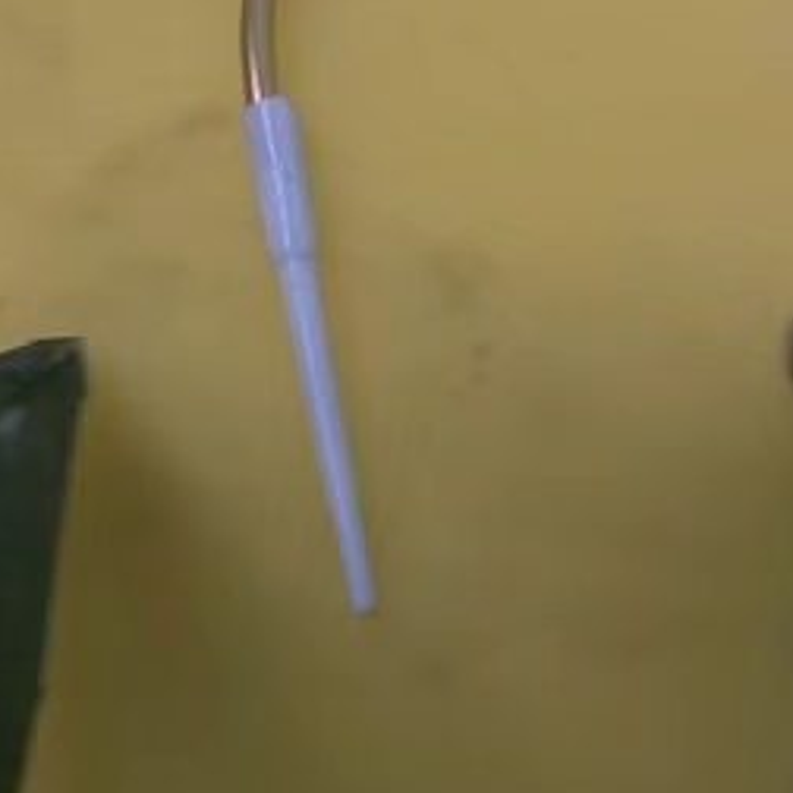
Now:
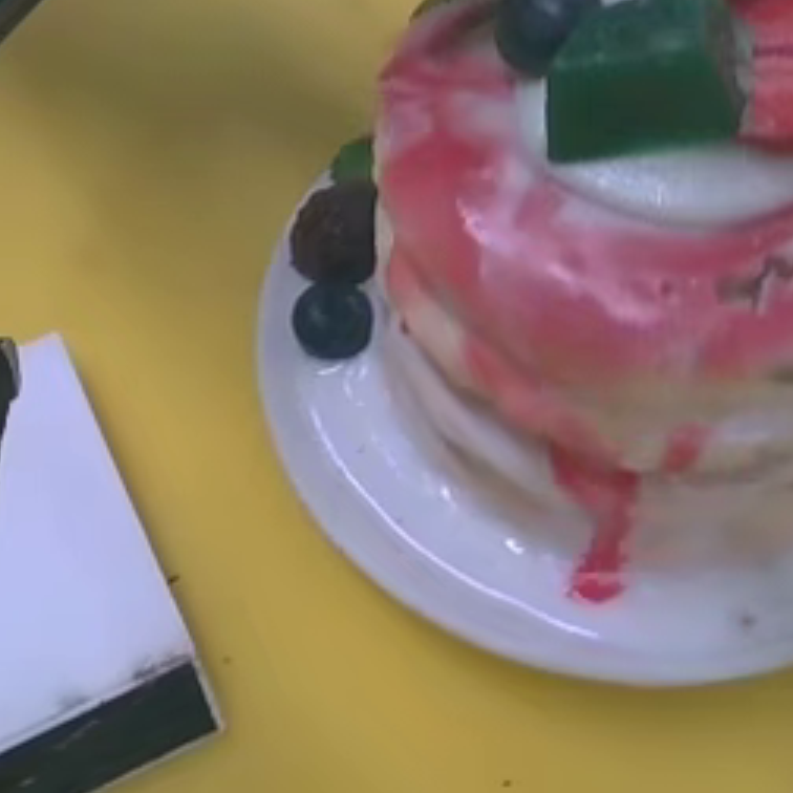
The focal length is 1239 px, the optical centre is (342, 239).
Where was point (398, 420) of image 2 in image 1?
out of view
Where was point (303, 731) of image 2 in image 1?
out of view
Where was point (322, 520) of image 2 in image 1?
out of view
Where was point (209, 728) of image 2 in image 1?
out of view
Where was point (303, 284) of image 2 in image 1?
out of view
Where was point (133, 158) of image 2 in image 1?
out of view
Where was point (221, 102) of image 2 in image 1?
out of view
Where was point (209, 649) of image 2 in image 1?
out of view
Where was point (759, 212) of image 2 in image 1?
out of view
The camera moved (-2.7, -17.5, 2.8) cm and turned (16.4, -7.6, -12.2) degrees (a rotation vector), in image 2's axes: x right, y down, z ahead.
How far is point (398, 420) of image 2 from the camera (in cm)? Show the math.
In image 1: out of view, so can't triangulate
Estimated depth ≈ 19.6 cm
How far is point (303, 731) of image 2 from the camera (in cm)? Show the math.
In image 1: out of view, so can't triangulate
Estimated depth ≈ 18.3 cm
